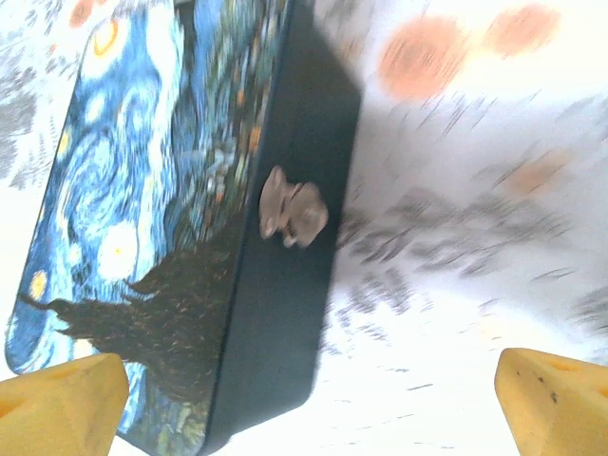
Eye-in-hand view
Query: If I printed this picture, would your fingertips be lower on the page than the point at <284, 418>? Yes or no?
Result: No
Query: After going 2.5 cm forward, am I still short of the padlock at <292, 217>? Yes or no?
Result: Yes
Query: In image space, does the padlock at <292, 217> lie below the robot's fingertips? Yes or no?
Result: No
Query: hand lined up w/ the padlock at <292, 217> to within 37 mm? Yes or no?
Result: Yes
